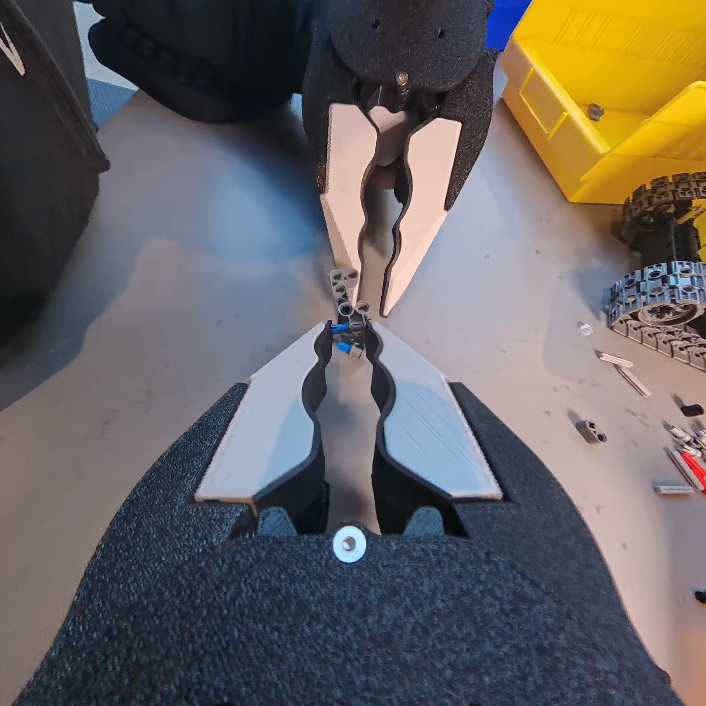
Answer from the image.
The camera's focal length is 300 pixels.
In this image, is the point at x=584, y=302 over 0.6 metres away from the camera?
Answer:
No
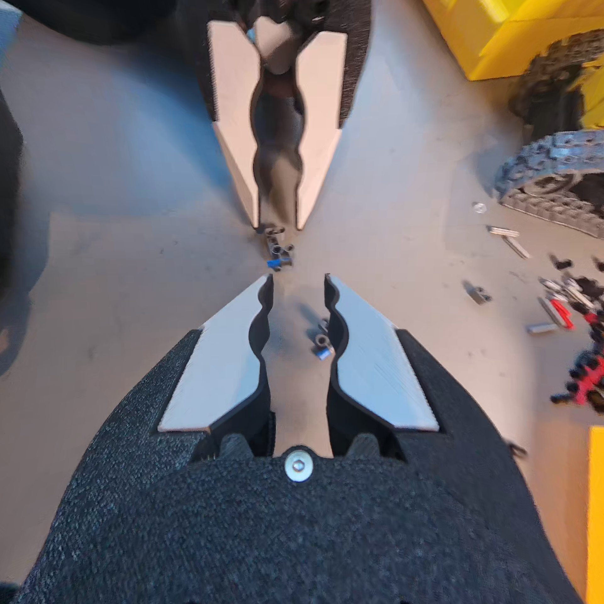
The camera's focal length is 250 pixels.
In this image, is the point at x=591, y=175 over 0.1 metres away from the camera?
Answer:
Yes
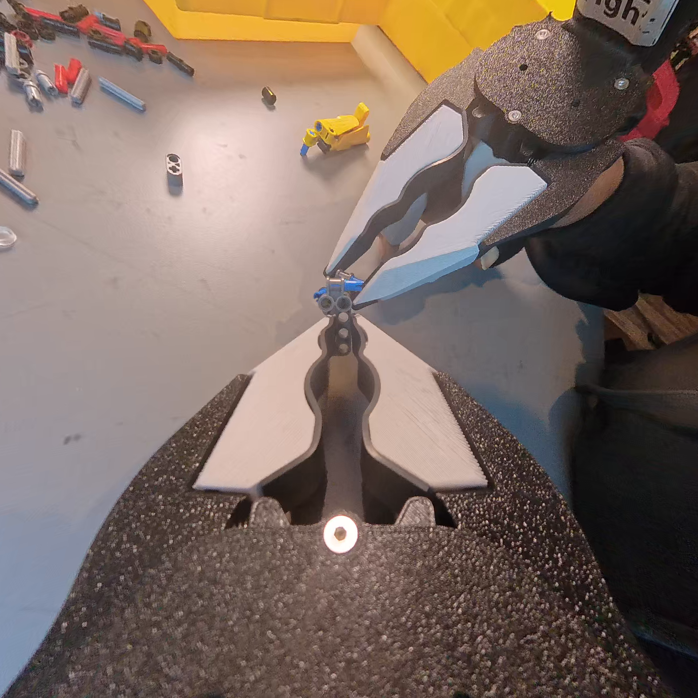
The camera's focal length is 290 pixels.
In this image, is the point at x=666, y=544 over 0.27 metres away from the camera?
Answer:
No
